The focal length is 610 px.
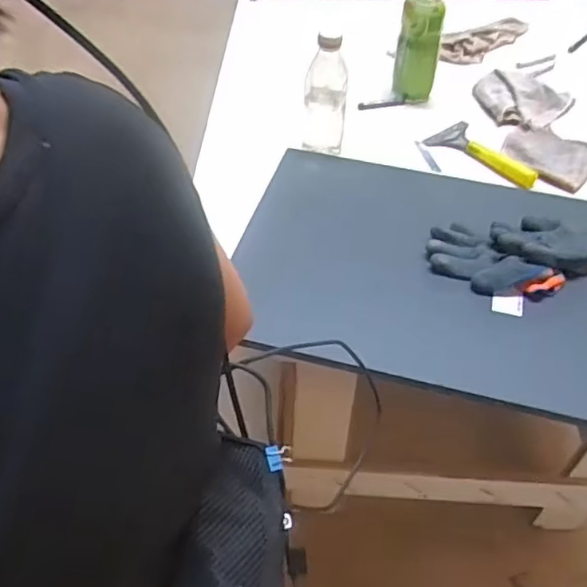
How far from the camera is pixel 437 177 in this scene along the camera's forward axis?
3.630 feet

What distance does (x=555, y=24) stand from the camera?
1.559m

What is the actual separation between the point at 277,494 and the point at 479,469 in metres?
1.082

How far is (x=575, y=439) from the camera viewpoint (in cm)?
147.9

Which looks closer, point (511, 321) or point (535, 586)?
point (511, 321)

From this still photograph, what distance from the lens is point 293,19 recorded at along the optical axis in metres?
1.539

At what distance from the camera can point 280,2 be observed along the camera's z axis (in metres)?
1.603

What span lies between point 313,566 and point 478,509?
402 mm

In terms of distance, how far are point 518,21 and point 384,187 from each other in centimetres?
78.8

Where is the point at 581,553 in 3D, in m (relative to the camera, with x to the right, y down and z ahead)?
(0.616, 0.558, 1.311)

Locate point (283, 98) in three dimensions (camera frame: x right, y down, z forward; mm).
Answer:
(-21, -402, 1260)

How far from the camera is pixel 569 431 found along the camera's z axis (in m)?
1.495

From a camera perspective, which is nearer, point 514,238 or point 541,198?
point 514,238

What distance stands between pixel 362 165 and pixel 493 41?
61.2 centimetres

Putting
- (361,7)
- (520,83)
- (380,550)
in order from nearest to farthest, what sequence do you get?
(520,83)
(380,550)
(361,7)

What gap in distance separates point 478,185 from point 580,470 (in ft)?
2.450

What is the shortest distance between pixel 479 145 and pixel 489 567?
92.5 cm

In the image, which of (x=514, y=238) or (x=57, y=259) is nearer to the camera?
(x=57, y=259)

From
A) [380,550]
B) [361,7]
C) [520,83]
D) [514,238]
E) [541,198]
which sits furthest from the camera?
[361,7]

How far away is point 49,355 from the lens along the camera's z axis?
0.731ft

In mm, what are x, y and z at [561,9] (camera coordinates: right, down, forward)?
(716, -761, 1636)

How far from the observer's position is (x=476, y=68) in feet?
4.590

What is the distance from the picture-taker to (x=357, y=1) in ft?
5.426
